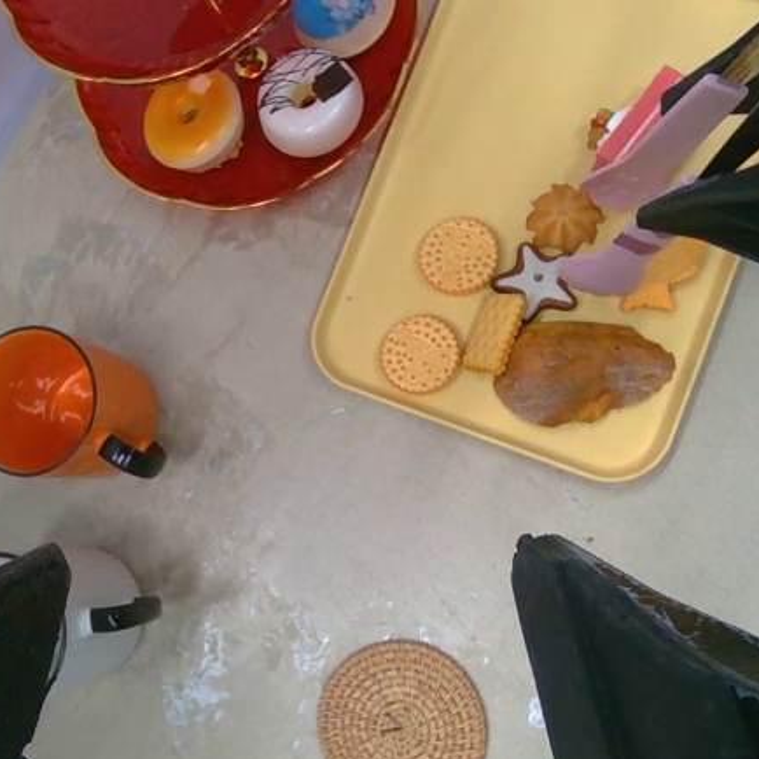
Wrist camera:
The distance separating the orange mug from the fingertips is 0.39 m.
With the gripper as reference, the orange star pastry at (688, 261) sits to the right.
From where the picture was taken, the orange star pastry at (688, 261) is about 0.43 m away.
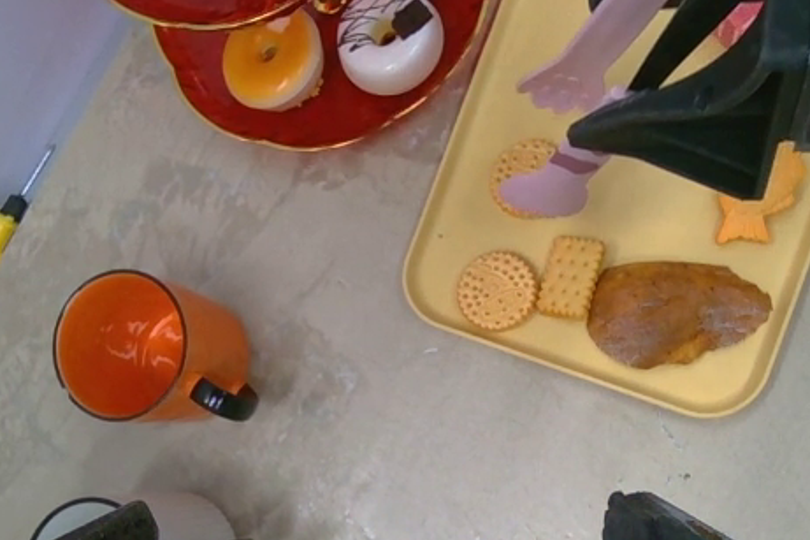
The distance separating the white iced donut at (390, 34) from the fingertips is 0.39 m.
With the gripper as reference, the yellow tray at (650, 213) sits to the right.
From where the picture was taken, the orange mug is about 0.49 m away.
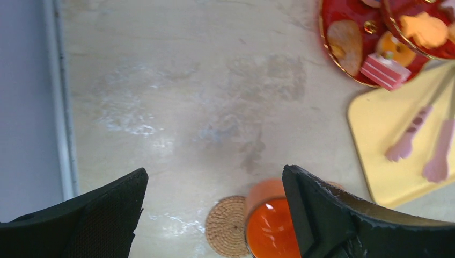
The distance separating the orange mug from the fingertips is 0.15 m.
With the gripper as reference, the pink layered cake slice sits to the right.
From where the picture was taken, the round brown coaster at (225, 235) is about 0.39 m away.
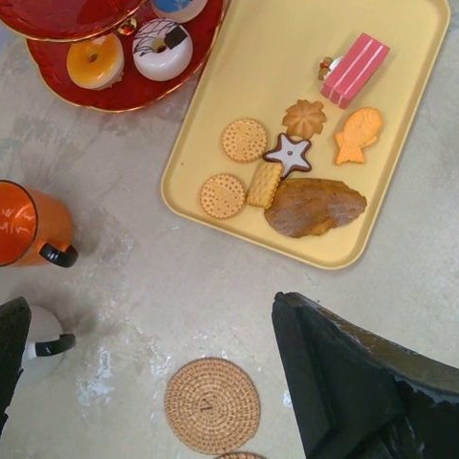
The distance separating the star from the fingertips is 0.33 m.
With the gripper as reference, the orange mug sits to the left.
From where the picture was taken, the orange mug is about 0.46 m away.
